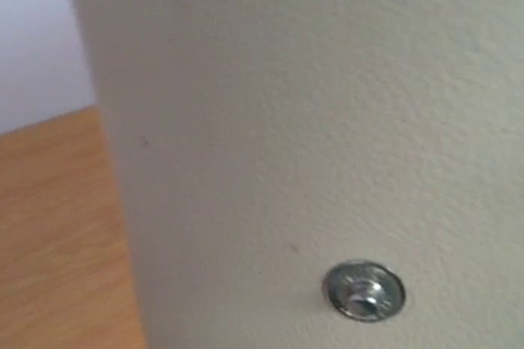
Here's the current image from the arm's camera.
| metal stud (x, y) | (365, 293) |
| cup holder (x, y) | No cup holder in this image. |
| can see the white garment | No. |
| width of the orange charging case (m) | Not found. |
